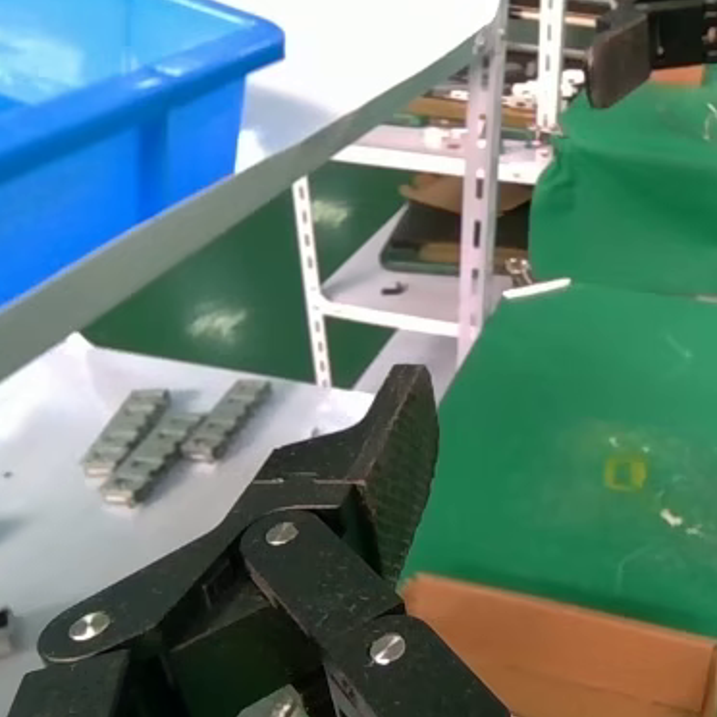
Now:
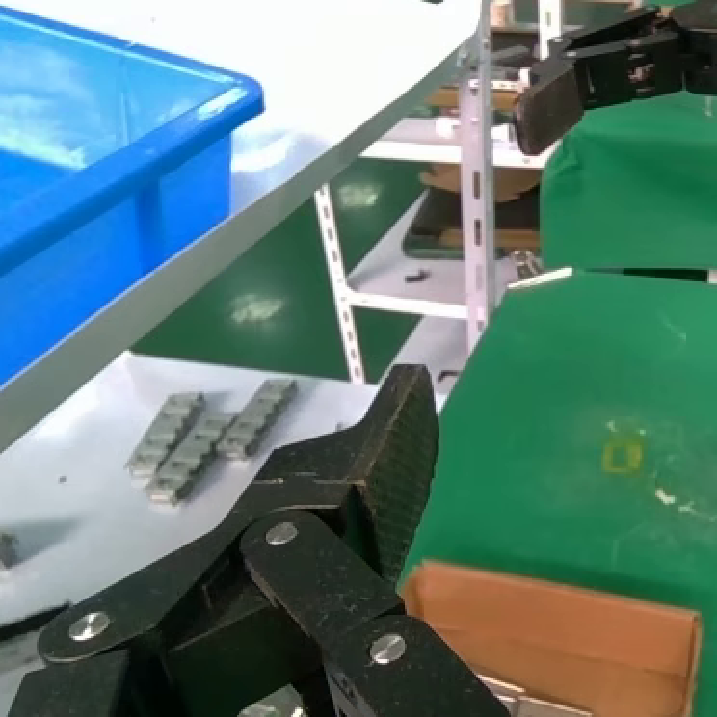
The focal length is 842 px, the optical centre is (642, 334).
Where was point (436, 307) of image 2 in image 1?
[412, 321]
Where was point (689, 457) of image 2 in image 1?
[695, 478]
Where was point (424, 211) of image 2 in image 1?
[404, 224]
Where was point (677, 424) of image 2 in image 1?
[682, 443]
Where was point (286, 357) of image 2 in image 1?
[249, 367]
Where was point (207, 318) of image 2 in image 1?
[167, 320]
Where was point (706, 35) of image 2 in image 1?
out of view
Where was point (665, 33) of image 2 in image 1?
out of view
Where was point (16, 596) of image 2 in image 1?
out of view
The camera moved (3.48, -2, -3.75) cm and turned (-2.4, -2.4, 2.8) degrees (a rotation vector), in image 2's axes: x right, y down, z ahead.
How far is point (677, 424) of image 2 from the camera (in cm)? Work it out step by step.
In image 1: (682, 443)
Lens distortion: small
Without the rotation = (682, 443) rotated by (2.4, 2.4, -2.8) degrees = (722, 405)
Parallax in x = 722 − 677 = 45 px
Pixels from centre = 722 − 642 = 80 px
Depth = (focal length × move right − pixels from centre × move ahead) / parallax = (842 × 3.48 − 80 × (-3.75)) / 45 = (2930.16 − (-300)) / 45 = 3230.16 / 45 = 71.8 cm
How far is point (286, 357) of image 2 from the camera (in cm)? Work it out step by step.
In image 1: (249, 367)
Lens distortion: small
Without the rotation = (249, 367) rotated by (2.4, 2.4, -2.8) degrees = (293, 349)
Parallax in y = 349 − 357 = -8 px, too small to triangulate
Depth ≈ 212.7 cm
